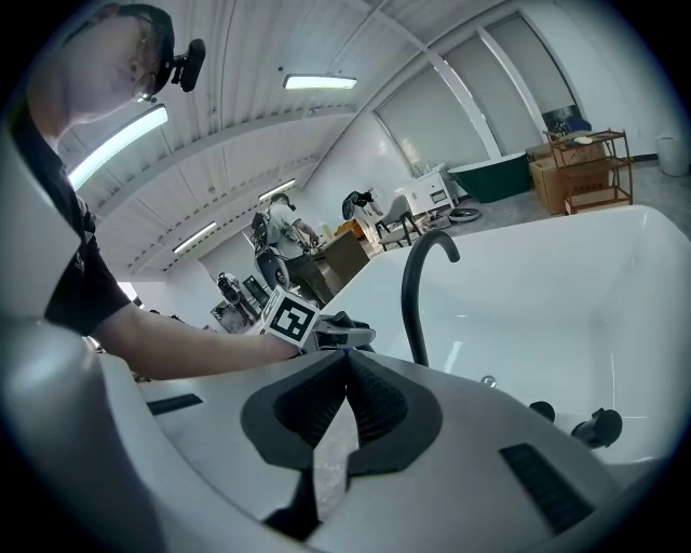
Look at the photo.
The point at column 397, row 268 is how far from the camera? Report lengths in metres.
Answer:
0.989 metres
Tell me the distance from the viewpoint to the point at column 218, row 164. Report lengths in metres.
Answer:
2.104 metres
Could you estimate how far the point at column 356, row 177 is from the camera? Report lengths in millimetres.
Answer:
4077 millimetres
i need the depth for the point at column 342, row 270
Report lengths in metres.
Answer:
1.749 metres
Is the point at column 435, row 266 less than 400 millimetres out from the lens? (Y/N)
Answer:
N
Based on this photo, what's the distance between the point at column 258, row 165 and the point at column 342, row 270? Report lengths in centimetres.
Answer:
321.8 centimetres
